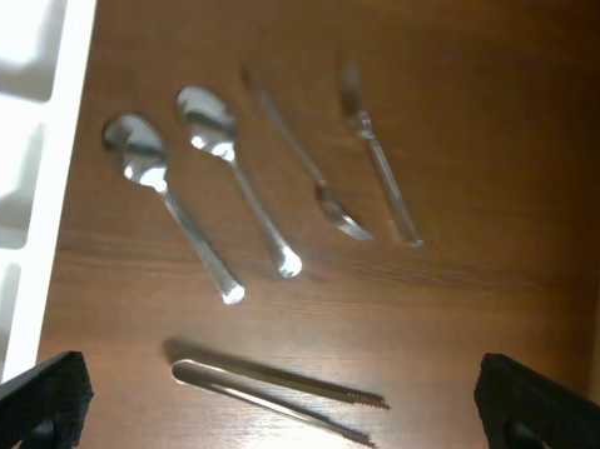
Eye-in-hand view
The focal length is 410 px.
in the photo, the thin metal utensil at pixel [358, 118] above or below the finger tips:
above
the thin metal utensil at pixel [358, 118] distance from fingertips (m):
0.349
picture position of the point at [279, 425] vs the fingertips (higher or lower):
lower
